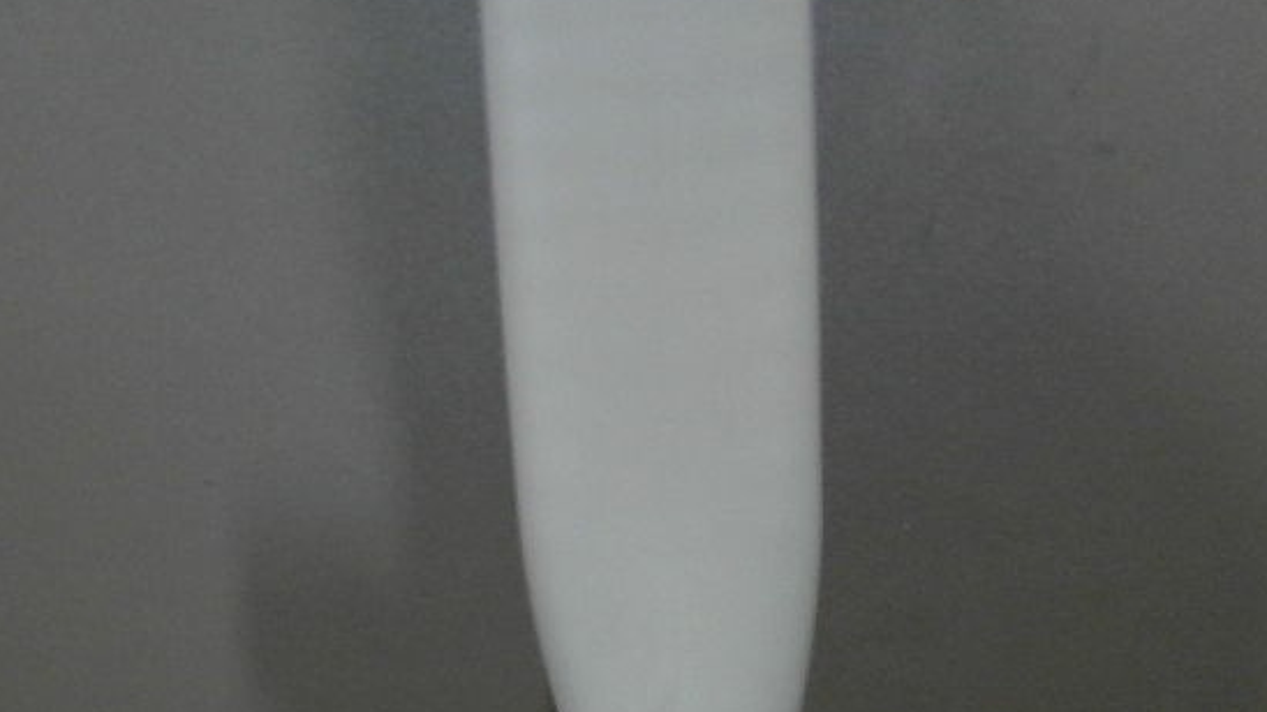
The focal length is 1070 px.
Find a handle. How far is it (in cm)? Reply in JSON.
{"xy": [657, 354], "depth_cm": 12.6}
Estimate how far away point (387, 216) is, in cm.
19.1
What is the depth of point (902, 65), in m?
0.188
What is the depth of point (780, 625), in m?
0.130
